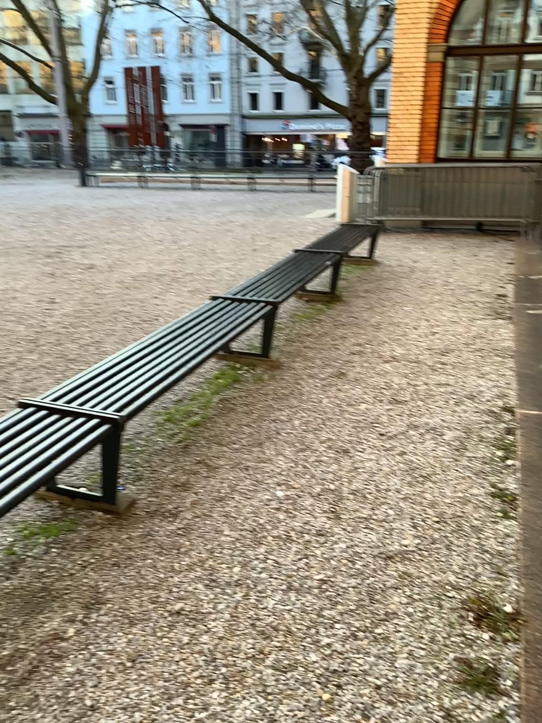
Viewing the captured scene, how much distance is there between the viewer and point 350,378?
4.18m

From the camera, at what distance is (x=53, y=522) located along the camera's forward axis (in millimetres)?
2645

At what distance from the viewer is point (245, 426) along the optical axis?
3.50 m

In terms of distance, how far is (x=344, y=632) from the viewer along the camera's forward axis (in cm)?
203

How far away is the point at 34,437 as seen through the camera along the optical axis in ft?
7.97

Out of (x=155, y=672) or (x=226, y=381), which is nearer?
(x=155, y=672)

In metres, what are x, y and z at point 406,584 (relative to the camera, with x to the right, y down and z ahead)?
(0.52, 0.87, 2.26)

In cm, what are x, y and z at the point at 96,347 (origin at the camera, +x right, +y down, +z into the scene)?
(-136, -5, 468)

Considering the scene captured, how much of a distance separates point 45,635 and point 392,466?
1.78 meters

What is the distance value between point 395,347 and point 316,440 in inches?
67.8

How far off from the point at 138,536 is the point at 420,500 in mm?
1291

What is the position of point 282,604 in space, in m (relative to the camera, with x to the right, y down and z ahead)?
(0.04, 0.90, 2.16)

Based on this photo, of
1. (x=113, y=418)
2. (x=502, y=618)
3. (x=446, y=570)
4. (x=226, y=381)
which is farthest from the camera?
(x=226, y=381)

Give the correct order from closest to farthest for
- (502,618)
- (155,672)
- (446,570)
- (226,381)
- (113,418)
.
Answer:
(155,672) < (502,618) < (446,570) < (113,418) < (226,381)

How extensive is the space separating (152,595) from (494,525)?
148cm

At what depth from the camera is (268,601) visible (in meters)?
2.17

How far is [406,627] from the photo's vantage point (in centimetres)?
207

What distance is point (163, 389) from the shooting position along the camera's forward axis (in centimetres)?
401

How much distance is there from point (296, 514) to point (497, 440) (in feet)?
4.40

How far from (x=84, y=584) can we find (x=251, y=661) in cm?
74

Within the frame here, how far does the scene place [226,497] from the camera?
282cm
